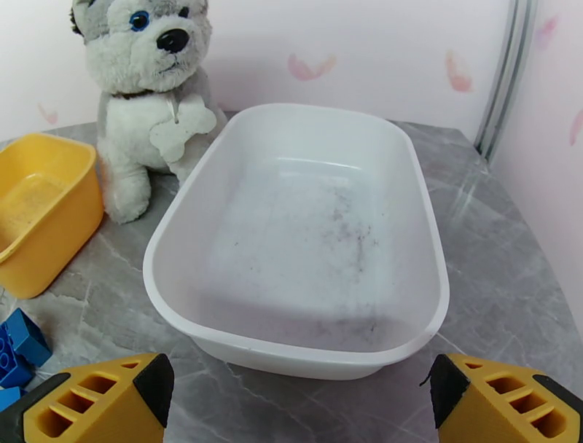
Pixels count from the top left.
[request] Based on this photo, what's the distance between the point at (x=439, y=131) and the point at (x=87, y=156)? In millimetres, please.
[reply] approx 470 millimetres
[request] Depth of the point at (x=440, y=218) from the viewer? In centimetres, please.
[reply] Looks like 28.1 centimetres.
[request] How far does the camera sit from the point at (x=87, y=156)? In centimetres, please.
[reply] The camera is 22.9 centimetres from the point at (x=87, y=156).
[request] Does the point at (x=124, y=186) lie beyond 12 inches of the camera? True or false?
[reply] false
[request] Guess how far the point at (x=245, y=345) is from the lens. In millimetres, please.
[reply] Somewhere near 120 millimetres.
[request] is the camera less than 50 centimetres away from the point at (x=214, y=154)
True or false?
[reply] true
